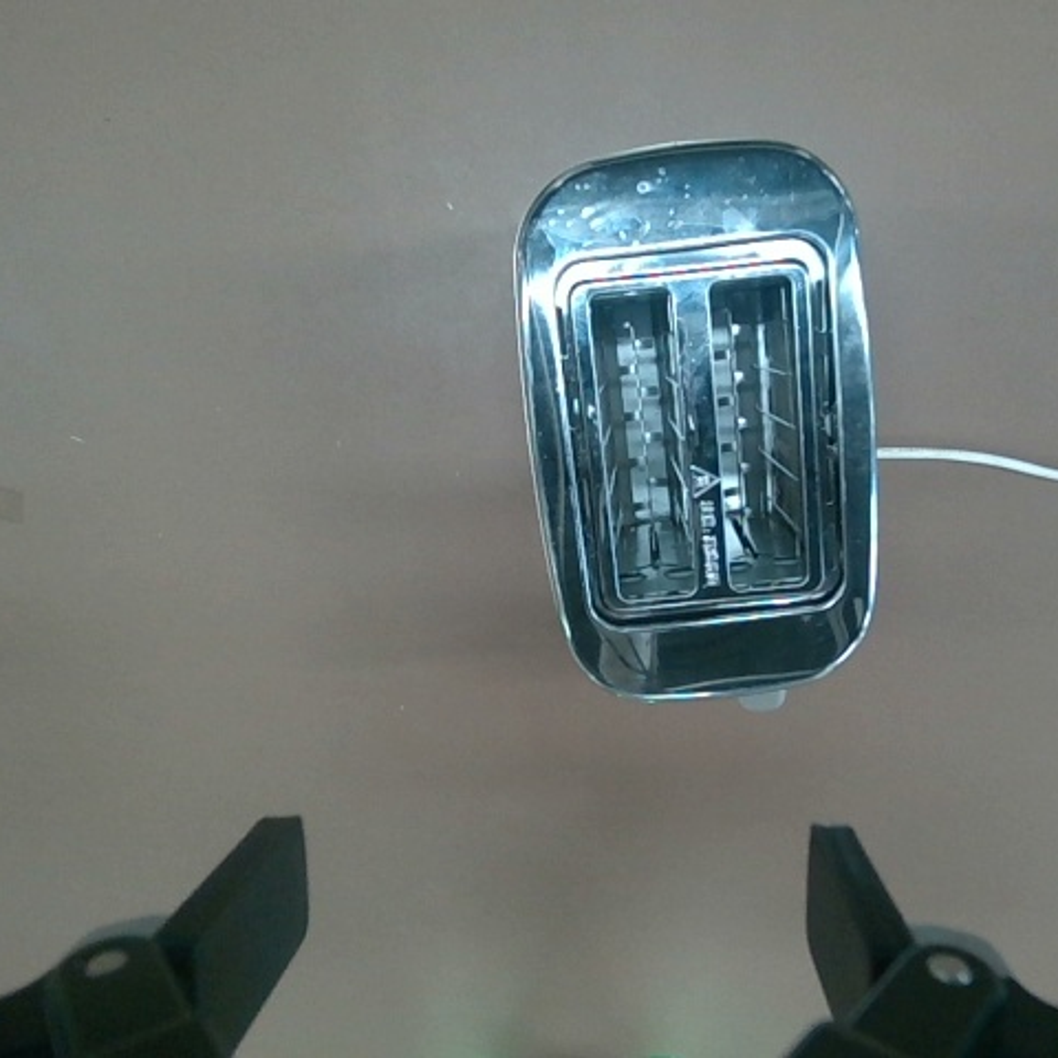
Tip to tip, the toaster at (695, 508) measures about 10in.
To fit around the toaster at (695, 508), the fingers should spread 6in.
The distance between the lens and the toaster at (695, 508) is 15in.
